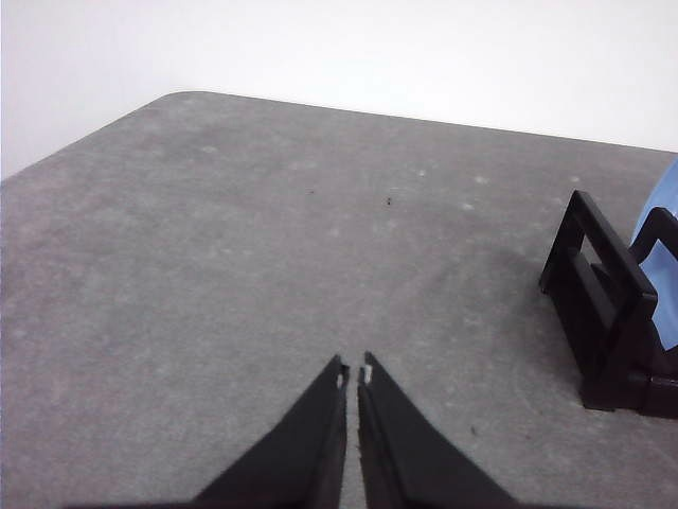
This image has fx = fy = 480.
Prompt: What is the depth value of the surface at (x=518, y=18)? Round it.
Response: The depth is 62 centimetres.

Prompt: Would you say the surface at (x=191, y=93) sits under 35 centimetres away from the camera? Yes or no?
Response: no

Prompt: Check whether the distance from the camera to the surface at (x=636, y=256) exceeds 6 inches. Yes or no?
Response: yes

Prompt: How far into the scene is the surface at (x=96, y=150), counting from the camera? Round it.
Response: It's about 54 centimetres away.

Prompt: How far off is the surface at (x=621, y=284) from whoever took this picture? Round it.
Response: Close to 25 centimetres.

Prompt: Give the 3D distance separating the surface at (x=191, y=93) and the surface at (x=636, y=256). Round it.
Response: My estimate is 65 centimetres.

